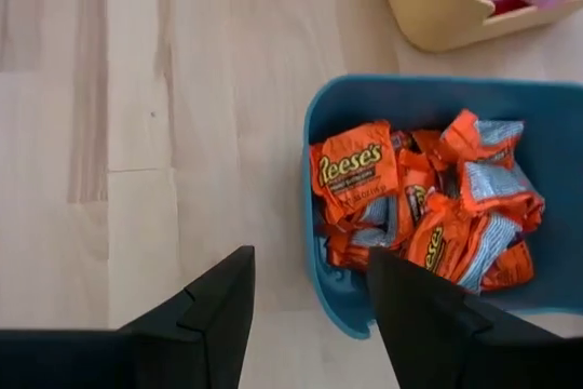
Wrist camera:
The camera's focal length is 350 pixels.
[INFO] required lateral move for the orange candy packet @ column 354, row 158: right
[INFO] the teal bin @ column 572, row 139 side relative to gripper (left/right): right
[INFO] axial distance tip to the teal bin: 14.1 cm
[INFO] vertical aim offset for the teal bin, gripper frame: 0.8 cm up
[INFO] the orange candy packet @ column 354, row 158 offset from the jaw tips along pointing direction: 12.3 cm
